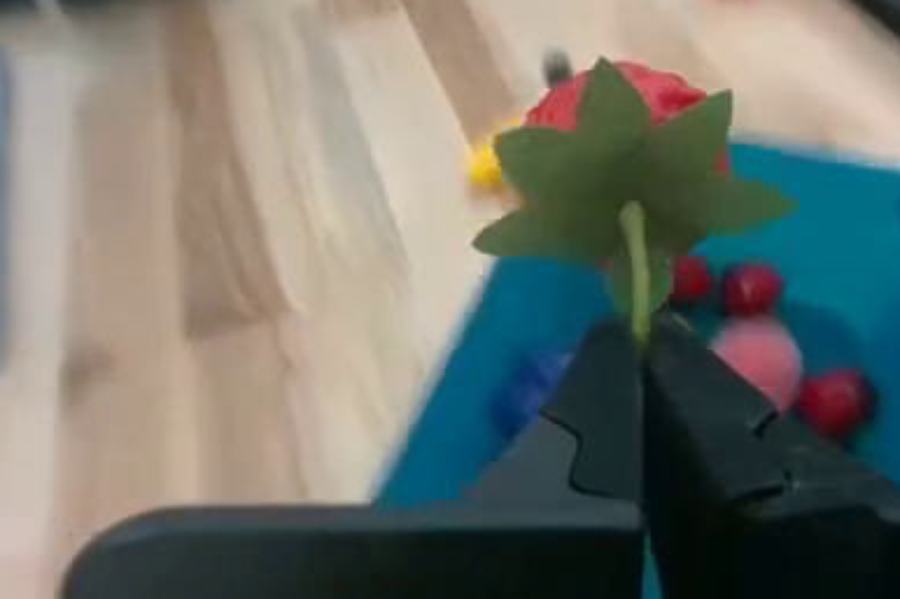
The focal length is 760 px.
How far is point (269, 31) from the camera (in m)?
0.42
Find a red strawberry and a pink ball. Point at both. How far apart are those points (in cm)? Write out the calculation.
Red strawberry: pixel (833, 404), depth: about 23.5 cm
Pink ball: pixel (756, 348), depth: about 23.3 cm
Difference across the image: about 3.1 cm
Depth difference = 23.5 - 23.3 = 0.2 cm
Total distance = sqrt(difference across the image^2 + depth difference^2) = sqrt(3.1^2 + 0.2^2) = 3.1 cm
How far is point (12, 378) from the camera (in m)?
0.27
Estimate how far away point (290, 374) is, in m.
0.27
